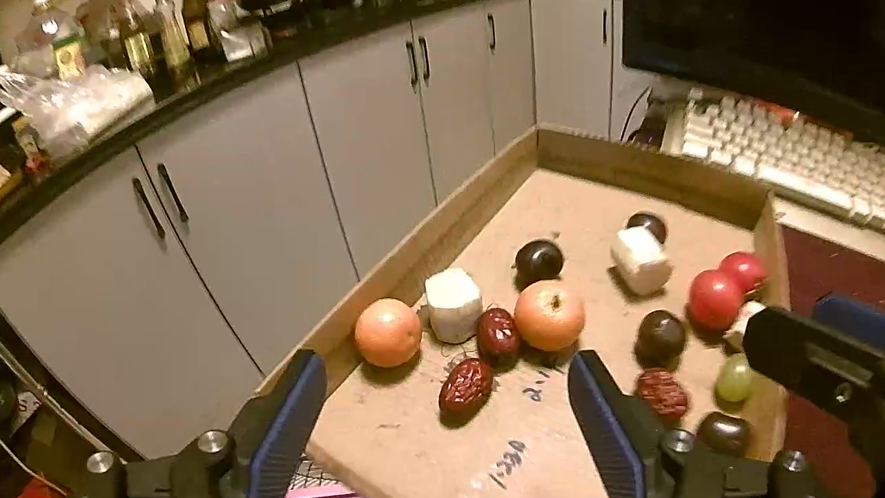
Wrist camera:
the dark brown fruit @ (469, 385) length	1.1 inches.
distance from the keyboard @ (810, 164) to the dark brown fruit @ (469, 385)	14.1 inches.
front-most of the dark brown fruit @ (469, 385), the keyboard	The dark brown fruit.
